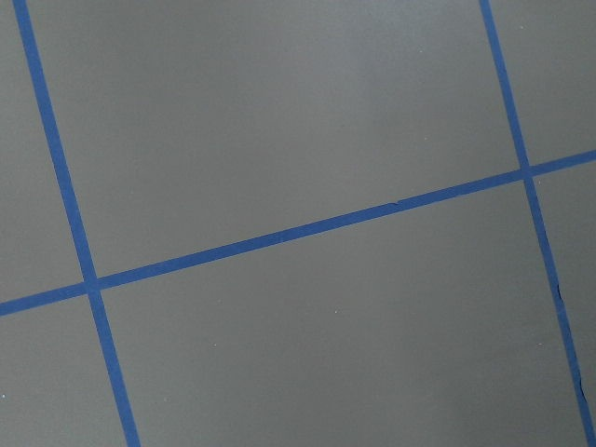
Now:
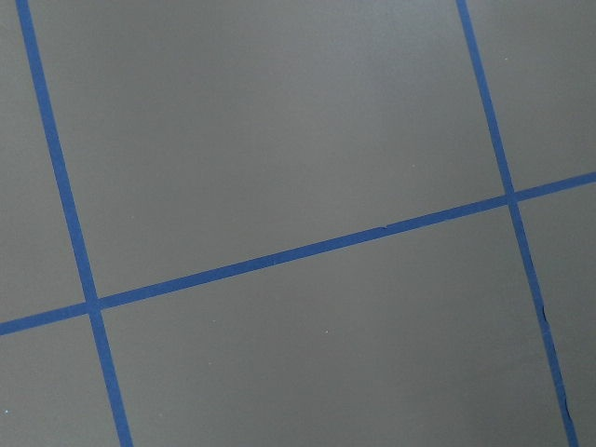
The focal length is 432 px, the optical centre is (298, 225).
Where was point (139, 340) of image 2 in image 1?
[141, 321]
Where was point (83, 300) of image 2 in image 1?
[81, 280]
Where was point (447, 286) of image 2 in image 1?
[460, 264]
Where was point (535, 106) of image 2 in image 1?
[551, 77]
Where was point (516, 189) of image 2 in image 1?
[531, 163]
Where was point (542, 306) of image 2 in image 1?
[557, 285]
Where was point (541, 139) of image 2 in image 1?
[557, 111]
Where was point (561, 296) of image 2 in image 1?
[576, 274]
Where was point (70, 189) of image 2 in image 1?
[65, 163]
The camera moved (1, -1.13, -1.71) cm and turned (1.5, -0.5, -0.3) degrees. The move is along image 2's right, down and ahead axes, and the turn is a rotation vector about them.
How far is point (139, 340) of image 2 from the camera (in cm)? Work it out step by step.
Same point in image 1: (141, 321)
Lens distortion: small
Corrected for the turn = (141, 321) rotated by (-1.5, 0.5, 0.3) degrees = (144, 332)
Shift in y = 332 - 340 = -8 px, too small to triangulate
Estimated depth ≈ 38.2 cm
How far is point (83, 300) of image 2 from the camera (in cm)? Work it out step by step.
Same point in image 1: (81, 280)
Lens distortion: small
Corrected for the turn = (81, 280) rotated by (-1.5, 0.5, 0.3) degrees = (85, 290)
Shift in y = 290 - 300 = -10 px
Pixels from centre = 290 - 225 = 65 px
Depth = (focal length * move down - pixels from centre * move ahead) / shift = (432 * (-1.13) - 65 * (-1.71)) / (-10) = (-488.16 - (-111.15)) / (-10) = -377.01 / (-10) = 37.7 cm
